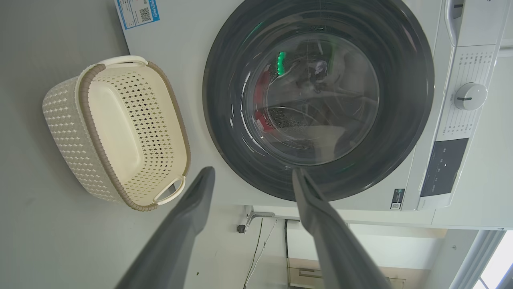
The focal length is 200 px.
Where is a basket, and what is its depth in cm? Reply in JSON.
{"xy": [111, 111], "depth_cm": 43.4}
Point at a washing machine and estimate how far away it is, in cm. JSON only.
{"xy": [332, 87], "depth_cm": 46.8}
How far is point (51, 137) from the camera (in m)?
0.331
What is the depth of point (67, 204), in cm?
36.3
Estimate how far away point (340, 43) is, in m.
0.415
